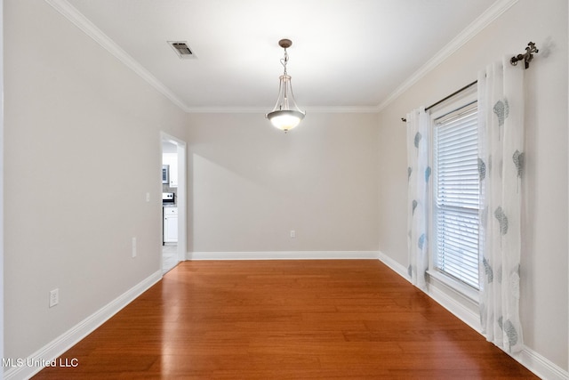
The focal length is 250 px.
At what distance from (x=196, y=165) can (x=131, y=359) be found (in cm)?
311

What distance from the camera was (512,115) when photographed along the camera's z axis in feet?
5.86

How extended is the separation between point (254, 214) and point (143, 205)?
1839mm

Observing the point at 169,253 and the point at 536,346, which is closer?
the point at 536,346

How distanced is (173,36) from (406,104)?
2964mm

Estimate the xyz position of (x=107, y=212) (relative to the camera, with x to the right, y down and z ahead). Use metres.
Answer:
(-1.72, 0.22, 2.46)

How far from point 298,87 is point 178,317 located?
3.16 metres

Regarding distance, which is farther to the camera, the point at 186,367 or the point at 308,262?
the point at 308,262

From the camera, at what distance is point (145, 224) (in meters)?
3.18

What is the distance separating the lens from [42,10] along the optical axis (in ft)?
5.90

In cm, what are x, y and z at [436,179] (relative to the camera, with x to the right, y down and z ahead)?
(176, -12, 292)

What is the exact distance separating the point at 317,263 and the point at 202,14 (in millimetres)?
3676

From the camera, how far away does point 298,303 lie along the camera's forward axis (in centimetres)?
280

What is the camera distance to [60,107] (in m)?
1.93

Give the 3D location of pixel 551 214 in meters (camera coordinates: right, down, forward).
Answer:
(1.71, 0.15, 1.62)

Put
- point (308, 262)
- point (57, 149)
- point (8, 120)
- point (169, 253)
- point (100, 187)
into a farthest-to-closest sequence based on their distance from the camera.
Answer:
point (169, 253), point (308, 262), point (100, 187), point (57, 149), point (8, 120)

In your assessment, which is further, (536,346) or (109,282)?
(109,282)

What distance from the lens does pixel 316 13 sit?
2.07m

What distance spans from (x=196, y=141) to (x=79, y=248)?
8.96 ft

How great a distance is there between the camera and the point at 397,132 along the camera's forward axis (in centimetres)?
380

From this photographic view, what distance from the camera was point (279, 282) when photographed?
11.2 feet

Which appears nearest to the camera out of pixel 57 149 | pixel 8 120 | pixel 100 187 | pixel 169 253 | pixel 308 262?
pixel 8 120

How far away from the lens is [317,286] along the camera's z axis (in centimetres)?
329
